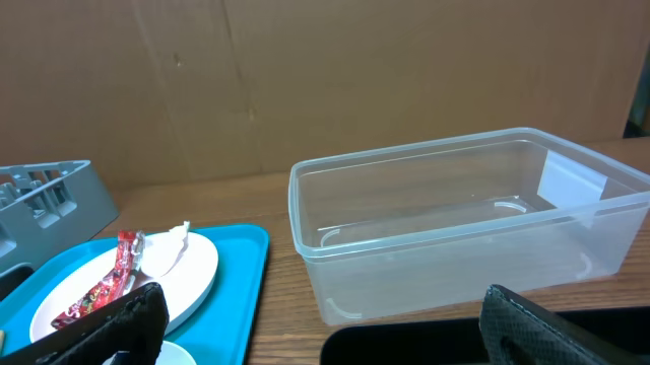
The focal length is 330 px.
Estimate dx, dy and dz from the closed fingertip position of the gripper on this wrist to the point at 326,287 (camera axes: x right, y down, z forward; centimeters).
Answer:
(0.4, 5.4, 18.1)

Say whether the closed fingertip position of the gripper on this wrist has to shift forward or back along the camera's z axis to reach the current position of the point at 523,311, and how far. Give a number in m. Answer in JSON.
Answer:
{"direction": "back", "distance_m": 0.019}

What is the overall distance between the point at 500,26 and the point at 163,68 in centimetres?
55.6

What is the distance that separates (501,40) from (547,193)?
272 millimetres

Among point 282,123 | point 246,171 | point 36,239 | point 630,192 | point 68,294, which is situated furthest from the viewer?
point 246,171

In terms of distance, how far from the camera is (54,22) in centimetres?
52.5

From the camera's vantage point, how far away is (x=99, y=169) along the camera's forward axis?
661 mm

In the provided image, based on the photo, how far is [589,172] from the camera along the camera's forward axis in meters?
0.34

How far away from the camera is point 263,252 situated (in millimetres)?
399

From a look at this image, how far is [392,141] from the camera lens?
61.3 cm

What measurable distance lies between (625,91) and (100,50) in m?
0.89

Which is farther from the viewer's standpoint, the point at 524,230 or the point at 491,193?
the point at 491,193

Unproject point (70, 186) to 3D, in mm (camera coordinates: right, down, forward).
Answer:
(-374, 7, 485)

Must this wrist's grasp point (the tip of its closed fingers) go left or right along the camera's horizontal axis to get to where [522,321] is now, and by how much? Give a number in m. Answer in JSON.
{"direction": "right", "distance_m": 0.047}

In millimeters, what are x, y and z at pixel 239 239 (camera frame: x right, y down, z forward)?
(-114, 81, 453)

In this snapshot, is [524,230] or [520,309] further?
[524,230]

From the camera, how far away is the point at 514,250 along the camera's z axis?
0.28 meters

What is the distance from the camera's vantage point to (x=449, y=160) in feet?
1.41

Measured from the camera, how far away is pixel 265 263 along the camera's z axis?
0.41 m

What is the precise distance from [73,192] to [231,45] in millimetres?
331

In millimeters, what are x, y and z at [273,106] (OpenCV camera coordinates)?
(-86, -132, 587)

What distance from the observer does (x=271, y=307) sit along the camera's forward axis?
0.34m

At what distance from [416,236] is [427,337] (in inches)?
2.98

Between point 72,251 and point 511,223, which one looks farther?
point 72,251

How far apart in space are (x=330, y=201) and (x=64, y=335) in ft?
1.23

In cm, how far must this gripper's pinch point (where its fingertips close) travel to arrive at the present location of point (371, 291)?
20.2

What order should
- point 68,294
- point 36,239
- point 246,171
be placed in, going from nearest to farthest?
point 68,294
point 36,239
point 246,171
